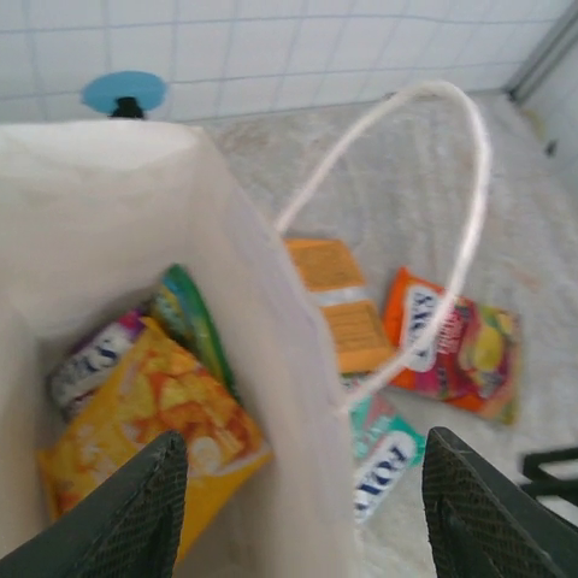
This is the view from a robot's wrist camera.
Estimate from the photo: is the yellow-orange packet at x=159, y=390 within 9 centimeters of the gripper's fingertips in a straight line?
no
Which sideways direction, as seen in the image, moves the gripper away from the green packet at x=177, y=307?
right
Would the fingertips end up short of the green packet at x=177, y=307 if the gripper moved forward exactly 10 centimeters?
yes
